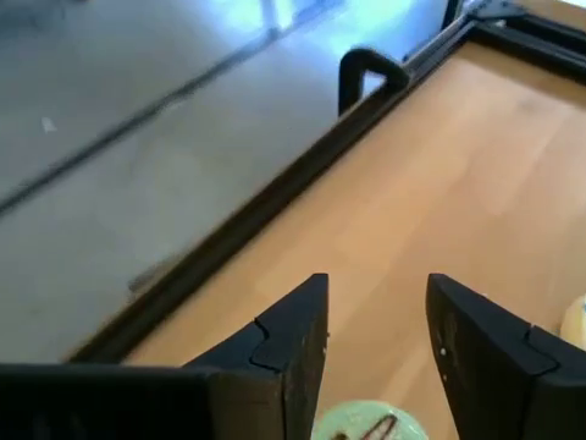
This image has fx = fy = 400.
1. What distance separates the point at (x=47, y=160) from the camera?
~171 cm.
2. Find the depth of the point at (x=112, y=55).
~222 cm.
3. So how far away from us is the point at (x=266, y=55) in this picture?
~218 cm.
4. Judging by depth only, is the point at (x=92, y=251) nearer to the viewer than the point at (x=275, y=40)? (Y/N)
Y.
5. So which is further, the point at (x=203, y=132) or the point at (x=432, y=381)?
The point at (x=203, y=132).
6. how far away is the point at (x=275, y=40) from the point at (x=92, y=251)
~153 cm.
